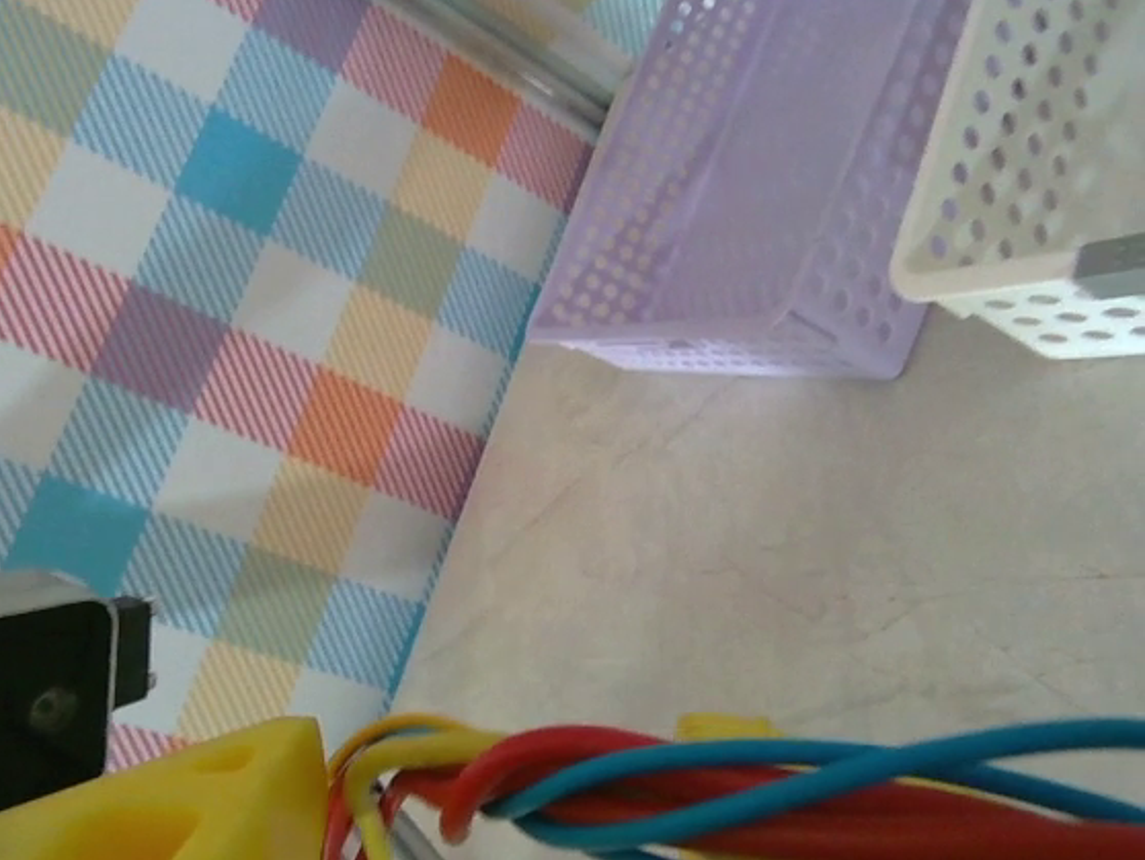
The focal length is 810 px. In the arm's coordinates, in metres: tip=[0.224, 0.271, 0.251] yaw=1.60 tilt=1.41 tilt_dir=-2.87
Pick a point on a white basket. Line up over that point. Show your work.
White basket: pixel (1022, 235)
Going straight down, the gripper lands at: (495, 756)
Gap right in the image ≈ 0.063 m
Gap up in the image ≈ 0.235 m
Image right, in the arm's axes = (cos(yaw), sin(yaw)) = (cos(1.60), sin(1.60)) = (-0.029, 1.000)
Image up, in the arm's axes = (-sin(yaw), cos(yaw)) = (-1.000, -0.029)
Move = gap right × image right + gap up × image up = 0.063 × (-0.029, 1.000) + 0.235 × (-1.000, -0.029) = (-0.237, 0.056) m
Goal = tip + move = (0.224, 0.271) + (-0.237, 0.056) = (-0.013, 0.327) m
Distance to move = √((-0.237)² + 0.056²) = 0.244 m
Lined up before the move (within 0.02 m)? 0.244 ≥ 0.02, so no
